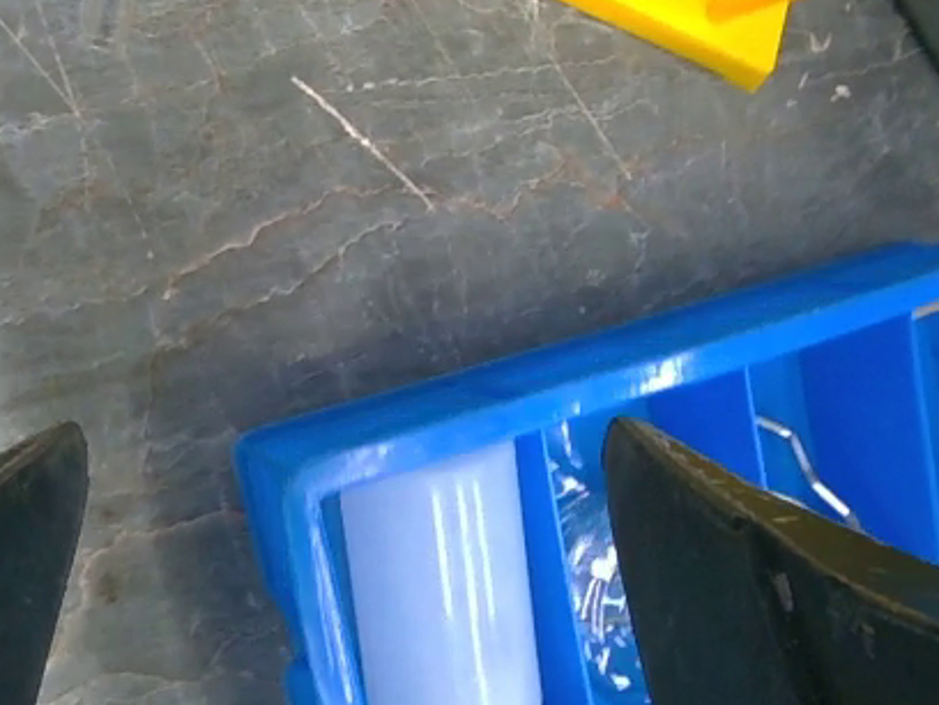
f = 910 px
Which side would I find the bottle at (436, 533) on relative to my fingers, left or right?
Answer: Right
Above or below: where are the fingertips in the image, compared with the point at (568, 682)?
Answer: Above
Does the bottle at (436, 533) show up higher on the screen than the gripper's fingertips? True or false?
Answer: False
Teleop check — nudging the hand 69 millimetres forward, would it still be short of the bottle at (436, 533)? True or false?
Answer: False
